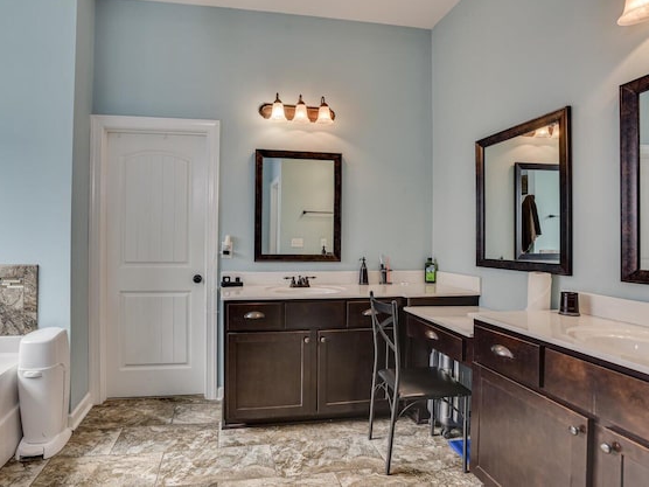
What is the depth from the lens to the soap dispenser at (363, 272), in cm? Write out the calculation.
Edge pixels: (363, 257), (363, 285)
True size parallel to the image plane ≈ 22.0 cm
Size in the image = 285 - 257 = 28 px
Focal length ≈ 380 px
Distance from the camera = focal length · true size / size in the image = 380 · 22.0 / 28 = 298.6 cm
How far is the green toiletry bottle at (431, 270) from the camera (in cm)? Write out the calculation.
Edge pixels: (431, 257), (431, 283)
True size parallel to the image plane ≈ 21.4 cm
Size in the image = 283 - 257 = 26 px
Distance from the camera = focal length · true size / size in the image = 380 · 21.4 / 26 = 312.8 cm
